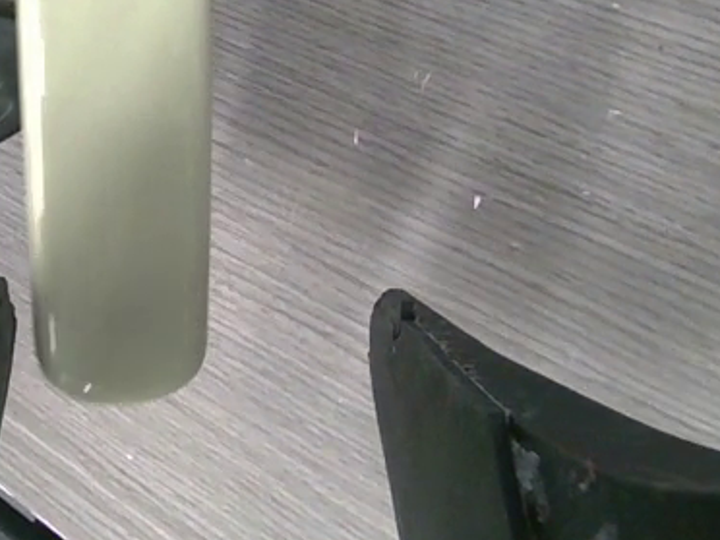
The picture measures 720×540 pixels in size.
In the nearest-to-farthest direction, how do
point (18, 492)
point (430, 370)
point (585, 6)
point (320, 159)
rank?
point (430, 370)
point (585, 6)
point (320, 159)
point (18, 492)

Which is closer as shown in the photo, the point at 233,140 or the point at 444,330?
the point at 444,330

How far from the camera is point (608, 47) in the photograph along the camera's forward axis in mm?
197

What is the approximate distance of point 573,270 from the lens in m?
0.21

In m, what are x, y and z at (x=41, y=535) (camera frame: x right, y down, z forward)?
(-0.115, 0.096, 0.294)

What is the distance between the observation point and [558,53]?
0.20 metres

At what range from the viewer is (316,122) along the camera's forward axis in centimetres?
22.3

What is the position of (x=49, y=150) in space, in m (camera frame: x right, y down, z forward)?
(-0.045, -0.017, 0.114)

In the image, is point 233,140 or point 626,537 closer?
point 626,537

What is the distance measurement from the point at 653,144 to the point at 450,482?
0.390 ft

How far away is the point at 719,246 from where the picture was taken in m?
0.20

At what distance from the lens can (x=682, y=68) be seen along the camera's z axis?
0.19 metres

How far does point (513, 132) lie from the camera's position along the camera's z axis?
20.7cm

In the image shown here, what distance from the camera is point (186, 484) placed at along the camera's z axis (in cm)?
26.3

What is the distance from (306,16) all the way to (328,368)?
9.6 cm

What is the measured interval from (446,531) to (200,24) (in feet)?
0.25

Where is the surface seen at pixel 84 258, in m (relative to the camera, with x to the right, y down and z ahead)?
(-0.041, -0.002, 0.120)

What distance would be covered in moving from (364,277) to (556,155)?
0.189 ft

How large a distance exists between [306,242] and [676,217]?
0.09 m

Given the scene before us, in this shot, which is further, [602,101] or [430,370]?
[602,101]

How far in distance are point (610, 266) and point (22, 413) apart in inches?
7.79

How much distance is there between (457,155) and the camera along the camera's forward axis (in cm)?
21.3

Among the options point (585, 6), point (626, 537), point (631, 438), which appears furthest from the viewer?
point (585, 6)
